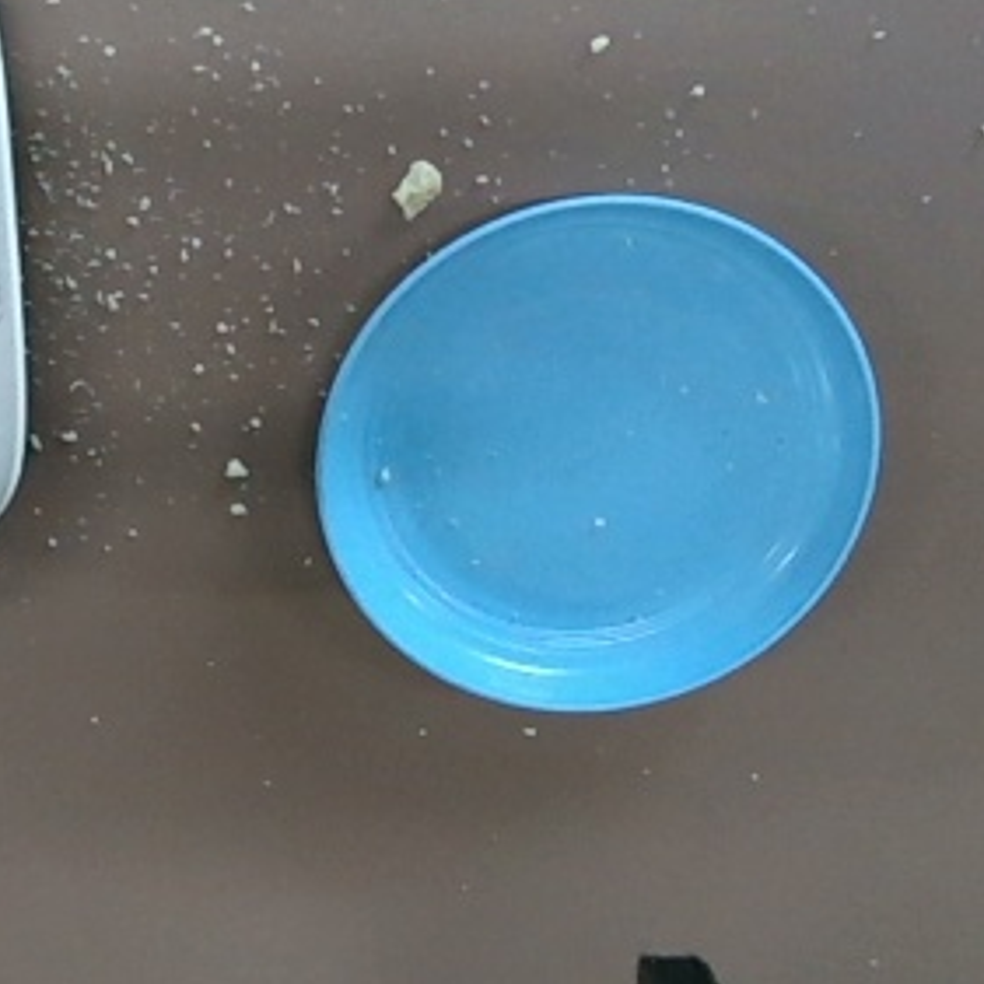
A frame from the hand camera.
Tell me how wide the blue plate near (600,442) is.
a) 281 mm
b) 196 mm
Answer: b
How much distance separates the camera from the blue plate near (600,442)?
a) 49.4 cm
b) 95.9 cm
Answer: a
